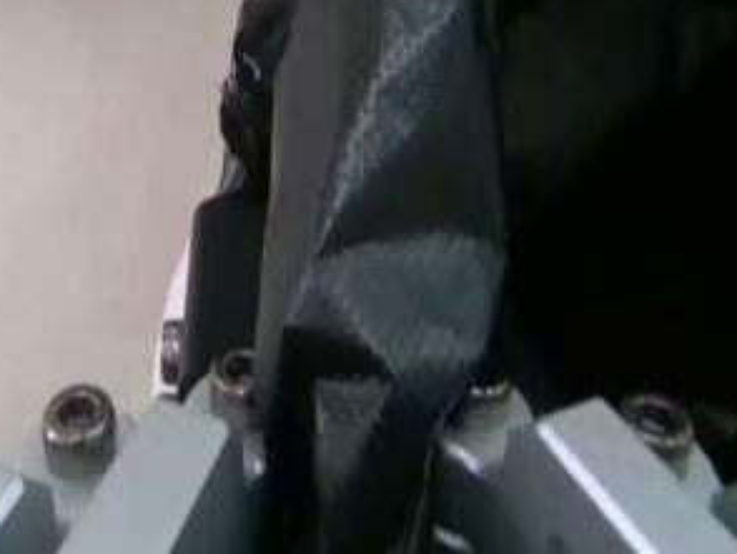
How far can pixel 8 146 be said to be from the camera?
44.4cm

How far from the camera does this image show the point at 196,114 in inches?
18.64

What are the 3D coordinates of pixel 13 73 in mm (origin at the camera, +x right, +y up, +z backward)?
(-200, 85, -430)

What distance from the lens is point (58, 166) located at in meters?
0.458

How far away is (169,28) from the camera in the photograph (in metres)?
0.451

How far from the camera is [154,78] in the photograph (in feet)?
1.504

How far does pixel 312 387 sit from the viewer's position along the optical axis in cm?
9.6

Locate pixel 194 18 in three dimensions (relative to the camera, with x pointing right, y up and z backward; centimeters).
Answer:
(-10.0, 11.2, -45.4)

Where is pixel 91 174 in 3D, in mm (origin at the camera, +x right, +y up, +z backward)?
(-165, 45, -466)

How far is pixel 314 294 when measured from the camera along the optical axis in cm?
9.4

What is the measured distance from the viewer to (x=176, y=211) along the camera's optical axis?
49.2 cm

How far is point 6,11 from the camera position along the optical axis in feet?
1.368
